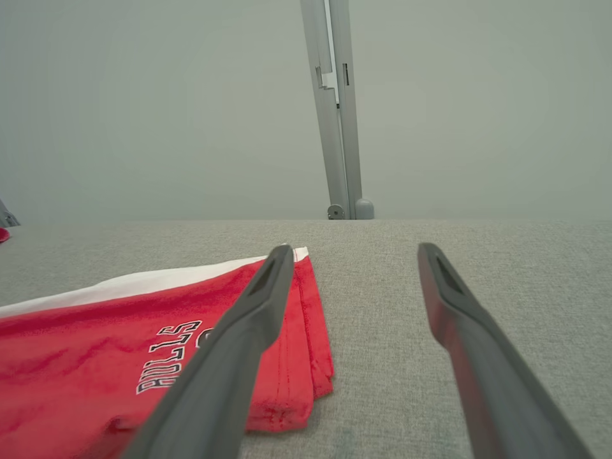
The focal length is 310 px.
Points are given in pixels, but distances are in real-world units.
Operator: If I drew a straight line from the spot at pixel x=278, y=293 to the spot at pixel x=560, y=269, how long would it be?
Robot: Approximately 25.3 cm.
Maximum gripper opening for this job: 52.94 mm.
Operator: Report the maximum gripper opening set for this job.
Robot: 52.94 mm
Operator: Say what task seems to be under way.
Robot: Folding or handling a garment
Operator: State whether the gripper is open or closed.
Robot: Open
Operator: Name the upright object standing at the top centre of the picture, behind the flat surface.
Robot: A metal post
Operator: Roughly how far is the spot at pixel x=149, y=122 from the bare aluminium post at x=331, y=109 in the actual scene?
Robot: Approximately 38.6 cm.
